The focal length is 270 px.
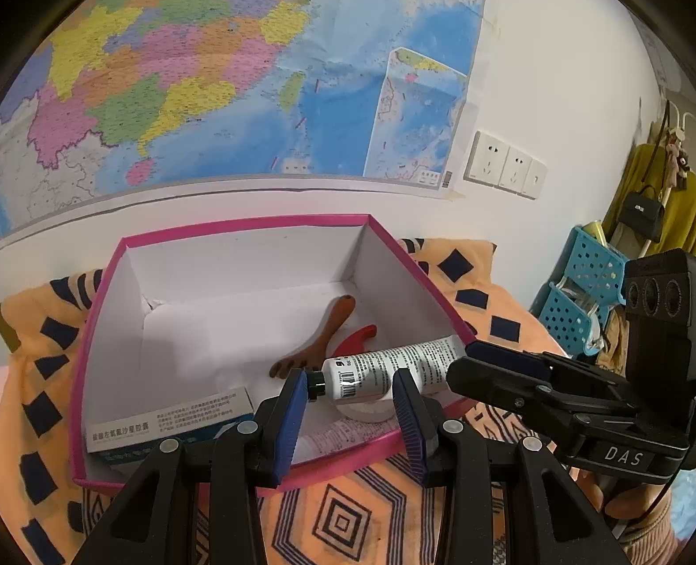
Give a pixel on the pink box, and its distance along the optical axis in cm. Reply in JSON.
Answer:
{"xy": [244, 224], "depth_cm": 27.1}

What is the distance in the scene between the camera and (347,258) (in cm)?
35.6

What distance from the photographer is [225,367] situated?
24.4 cm

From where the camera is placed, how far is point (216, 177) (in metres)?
0.27

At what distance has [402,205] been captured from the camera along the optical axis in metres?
0.39

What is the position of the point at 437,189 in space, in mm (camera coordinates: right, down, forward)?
(138, -146, 389)

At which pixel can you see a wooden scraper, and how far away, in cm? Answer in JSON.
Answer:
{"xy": [323, 339], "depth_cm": 28.4}

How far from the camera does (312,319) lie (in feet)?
1.04

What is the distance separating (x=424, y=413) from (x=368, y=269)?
0.26m

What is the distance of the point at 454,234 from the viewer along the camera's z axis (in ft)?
1.50

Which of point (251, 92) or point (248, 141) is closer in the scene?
point (251, 92)

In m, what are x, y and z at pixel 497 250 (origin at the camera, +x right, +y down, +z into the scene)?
(0.329, -0.078, 0.534)

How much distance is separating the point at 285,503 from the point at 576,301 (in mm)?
955

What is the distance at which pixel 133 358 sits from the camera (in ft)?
0.67

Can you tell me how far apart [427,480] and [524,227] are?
63.6 cm

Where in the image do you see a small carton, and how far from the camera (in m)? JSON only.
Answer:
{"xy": [173, 419], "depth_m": 0.114}

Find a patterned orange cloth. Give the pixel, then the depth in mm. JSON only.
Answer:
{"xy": [350, 516], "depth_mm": 156}

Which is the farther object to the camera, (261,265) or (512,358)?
(261,265)

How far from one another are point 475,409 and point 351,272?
0.24m

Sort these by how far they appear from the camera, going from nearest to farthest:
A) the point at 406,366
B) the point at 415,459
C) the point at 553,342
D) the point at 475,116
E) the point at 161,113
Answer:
the point at 415,459
the point at 406,366
the point at 161,113
the point at 475,116
the point at 553,342

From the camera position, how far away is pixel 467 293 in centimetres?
44.4
